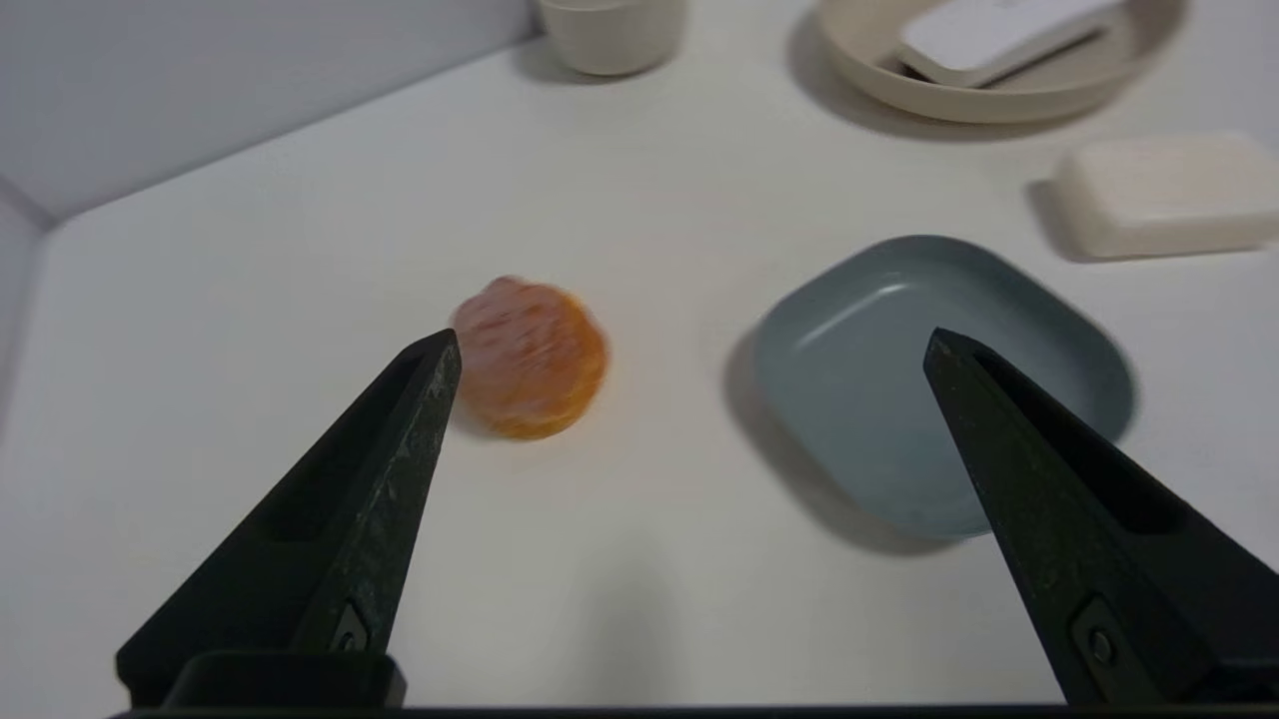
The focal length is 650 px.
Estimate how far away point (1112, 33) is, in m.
0.386
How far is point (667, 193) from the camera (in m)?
0.384
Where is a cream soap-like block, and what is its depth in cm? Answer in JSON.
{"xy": [1165, 195], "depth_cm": 29.6}
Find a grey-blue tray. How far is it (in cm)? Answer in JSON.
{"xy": [879, 379], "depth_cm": 29.1}
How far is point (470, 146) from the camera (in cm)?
43.7
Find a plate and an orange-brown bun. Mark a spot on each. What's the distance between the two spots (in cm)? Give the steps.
Plate: pixel (1000, 99), depth ≈ 34.8 cm
Orange-brown bun: pixel (531, 360), depth ≈ 27.7 cm
Difference in the image plane ≈ 28.2 cm
Depth difference = 34.8 - 27.7 = 7.1 cm
Total distance = √(difference in the image plane² + depth difference²) = √(28.2² + 7.1²) = 29.1 cm
